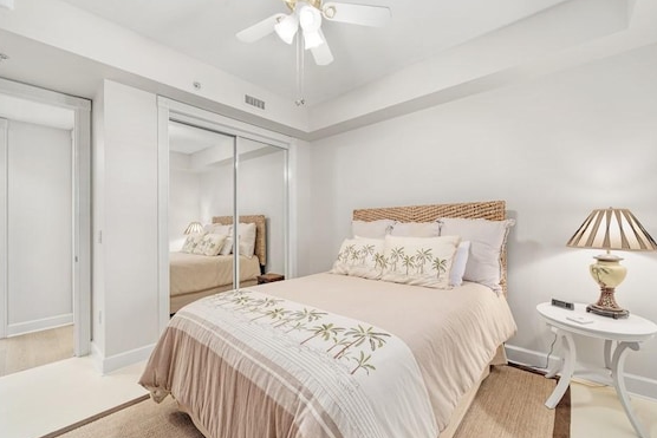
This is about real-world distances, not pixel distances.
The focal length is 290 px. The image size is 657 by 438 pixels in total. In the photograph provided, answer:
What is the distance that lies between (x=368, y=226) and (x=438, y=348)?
5.96ft

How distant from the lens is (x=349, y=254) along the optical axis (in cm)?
264

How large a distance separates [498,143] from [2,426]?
3.89 meters

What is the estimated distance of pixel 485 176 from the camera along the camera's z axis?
8.18ft

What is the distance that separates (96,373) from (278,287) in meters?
1.64

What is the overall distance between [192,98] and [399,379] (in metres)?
2.85

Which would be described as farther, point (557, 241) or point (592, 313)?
point (557, 241)

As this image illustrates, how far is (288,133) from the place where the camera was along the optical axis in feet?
12.4

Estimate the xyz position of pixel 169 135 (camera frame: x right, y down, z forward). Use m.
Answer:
(-1.46, -0.77, 2.79)

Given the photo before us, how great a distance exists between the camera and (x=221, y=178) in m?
3.25

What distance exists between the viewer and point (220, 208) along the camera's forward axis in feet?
10.5

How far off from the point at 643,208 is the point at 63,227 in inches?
203

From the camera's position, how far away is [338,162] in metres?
3.74

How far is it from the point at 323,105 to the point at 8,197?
330 cm

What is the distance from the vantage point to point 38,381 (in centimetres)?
228

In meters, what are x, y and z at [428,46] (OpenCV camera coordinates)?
(0.85, -1.44, 2.37)

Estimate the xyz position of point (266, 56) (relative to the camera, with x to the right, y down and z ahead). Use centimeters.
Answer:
(-53, -144, 262)

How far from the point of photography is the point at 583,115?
2.03 metres

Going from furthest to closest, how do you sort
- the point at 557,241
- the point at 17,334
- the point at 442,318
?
1. the point at 17,334
2. the point at 557,241
3. the point at 442,318

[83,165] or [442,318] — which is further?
[83,165]

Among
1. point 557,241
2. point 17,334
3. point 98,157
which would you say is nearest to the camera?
point 557,241

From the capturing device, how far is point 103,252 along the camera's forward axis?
7.84 ft
